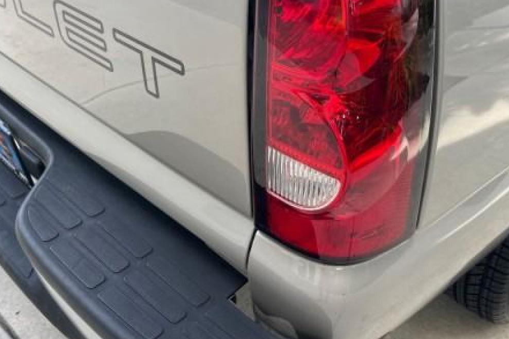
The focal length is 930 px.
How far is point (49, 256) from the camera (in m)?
1.297
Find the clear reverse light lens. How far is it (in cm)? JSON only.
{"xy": [299, 181], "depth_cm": 116.4}
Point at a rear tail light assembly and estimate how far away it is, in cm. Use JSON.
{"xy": [341, 78], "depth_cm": 109.8}
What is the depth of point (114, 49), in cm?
127.7
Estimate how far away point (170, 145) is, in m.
1.288
